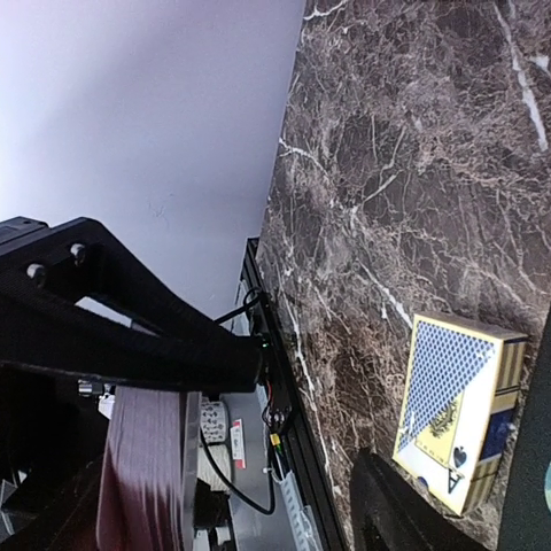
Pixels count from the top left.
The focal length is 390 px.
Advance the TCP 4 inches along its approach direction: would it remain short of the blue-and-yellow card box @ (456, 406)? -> Nope
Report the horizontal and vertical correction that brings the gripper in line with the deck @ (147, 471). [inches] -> 0.7 to the left; 0.8 up
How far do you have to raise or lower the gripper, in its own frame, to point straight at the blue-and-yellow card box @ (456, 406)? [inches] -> 1.5 down
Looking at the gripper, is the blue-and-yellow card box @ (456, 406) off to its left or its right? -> right
